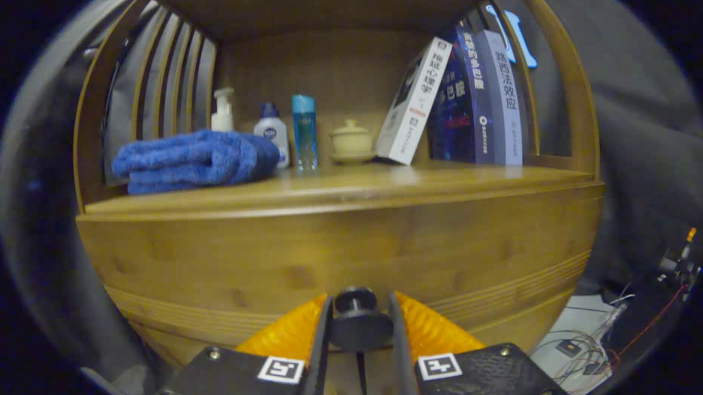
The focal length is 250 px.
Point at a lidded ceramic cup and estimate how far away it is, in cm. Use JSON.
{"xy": [351, 140], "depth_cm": 37.8}
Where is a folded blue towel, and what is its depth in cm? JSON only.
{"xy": [194, 161], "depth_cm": 18.3}
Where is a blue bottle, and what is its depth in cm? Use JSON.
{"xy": [304, 131], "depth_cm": 39.6}
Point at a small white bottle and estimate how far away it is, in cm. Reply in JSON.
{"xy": [271, 132], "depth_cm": 39.9}
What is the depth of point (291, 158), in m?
0.45
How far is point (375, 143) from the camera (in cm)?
46.5
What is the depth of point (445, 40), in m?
0.31
